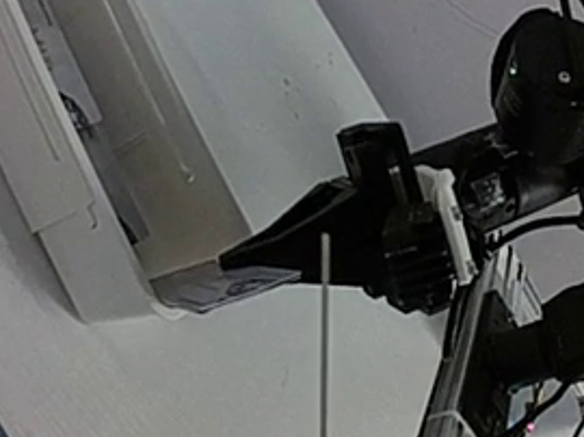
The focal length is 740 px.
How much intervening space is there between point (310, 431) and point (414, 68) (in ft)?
1.49

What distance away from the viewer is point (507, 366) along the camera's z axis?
0.71m

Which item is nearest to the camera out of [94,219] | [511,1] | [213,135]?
[94,219]

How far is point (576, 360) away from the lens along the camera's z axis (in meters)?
0.65

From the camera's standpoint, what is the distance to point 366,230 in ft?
1.20

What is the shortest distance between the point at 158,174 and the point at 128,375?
11.5 centimetres

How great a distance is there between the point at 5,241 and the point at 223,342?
161 mm

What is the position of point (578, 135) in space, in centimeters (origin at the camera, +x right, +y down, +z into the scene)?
(14.7, -4.1, 35.8)

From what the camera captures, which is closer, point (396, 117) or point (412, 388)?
point (412, 388)

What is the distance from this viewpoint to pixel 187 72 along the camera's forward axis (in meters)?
0.53

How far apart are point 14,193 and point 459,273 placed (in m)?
0.23

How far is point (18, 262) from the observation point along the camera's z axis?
1.173ft

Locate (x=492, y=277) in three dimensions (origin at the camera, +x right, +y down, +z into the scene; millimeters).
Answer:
(230, 71, 834)

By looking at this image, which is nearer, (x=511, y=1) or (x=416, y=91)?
(x=511, y=1)

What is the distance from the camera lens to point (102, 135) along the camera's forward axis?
0.41 m

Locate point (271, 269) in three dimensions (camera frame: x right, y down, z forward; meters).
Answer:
(-0.010, 0.025, 0.370)

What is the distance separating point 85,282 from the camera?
36.1 cm

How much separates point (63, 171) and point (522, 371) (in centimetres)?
52.0

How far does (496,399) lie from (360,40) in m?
0.41

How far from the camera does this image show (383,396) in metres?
0.59

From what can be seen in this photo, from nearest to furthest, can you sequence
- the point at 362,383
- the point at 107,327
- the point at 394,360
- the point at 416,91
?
the point at 107,327 → the point at 362,383 → the point at 394,360 → the point at 416,91

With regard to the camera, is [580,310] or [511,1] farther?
[511,1]

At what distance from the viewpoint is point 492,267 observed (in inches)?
33.44
